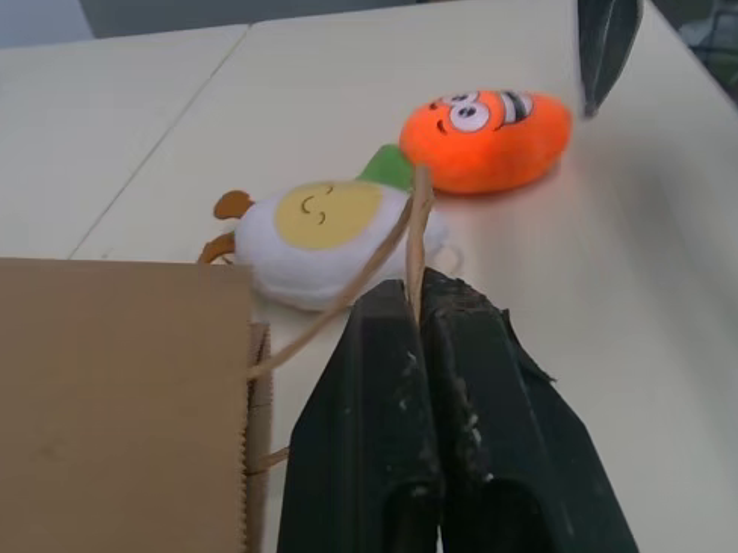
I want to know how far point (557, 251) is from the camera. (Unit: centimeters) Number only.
28.2
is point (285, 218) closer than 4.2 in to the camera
no
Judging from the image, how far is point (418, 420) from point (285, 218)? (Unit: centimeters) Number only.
20.7
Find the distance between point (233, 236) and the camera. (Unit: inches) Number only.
11.0
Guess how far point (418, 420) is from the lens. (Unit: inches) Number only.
2.4
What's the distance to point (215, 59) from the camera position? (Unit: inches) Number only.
20.7
